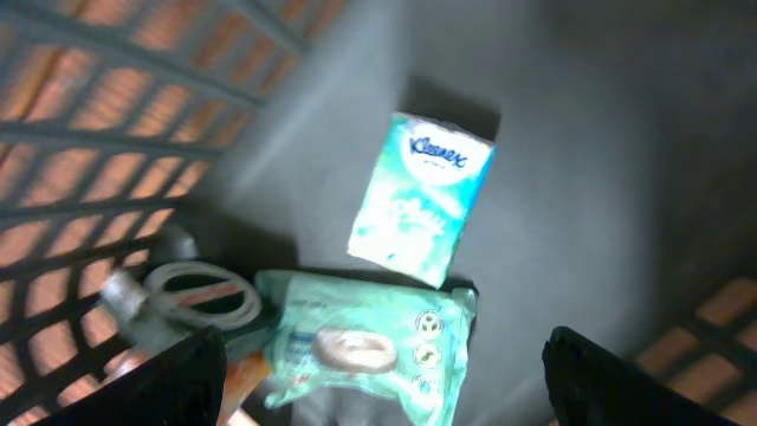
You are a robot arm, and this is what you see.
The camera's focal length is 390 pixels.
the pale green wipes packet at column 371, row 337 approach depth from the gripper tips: 8.3 centimetres
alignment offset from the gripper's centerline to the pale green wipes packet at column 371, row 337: 0.4 centimetres left, 7.6 centimetres down
